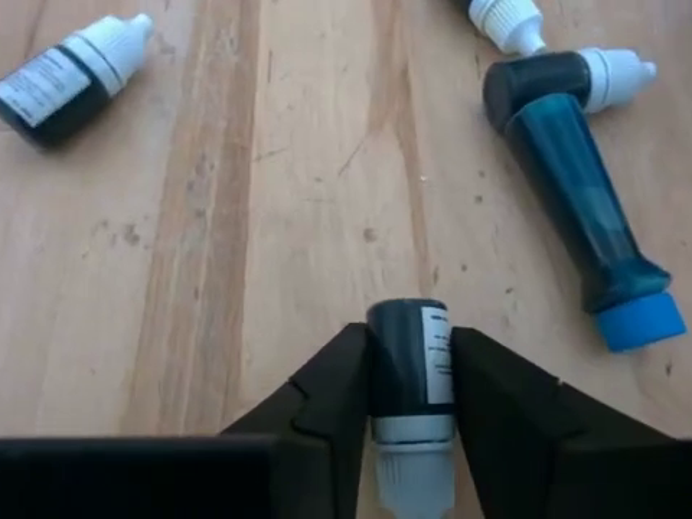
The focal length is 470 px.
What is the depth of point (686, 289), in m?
0.12
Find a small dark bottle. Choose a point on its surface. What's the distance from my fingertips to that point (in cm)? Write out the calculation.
Where the fingertips would meet: pixel (405, 341), depth ≈ 10.9 cm
Small dark bottle: pixel (56, 92), depth ≈ 12.2 cm
Ahead = object depth − fingertip depth = 12.2 − 10.9 = 1.3 cm
Right of the fingertips ≈ -9.1 cm
Down from the fingertips ≈ -6.3 cm
Distance = √(ahead² + right² + down²) = √(1.3² + (-9.1)² + (-6.3)²) = 11.1 cm
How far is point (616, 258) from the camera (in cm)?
10.5
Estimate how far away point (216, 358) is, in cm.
11.3
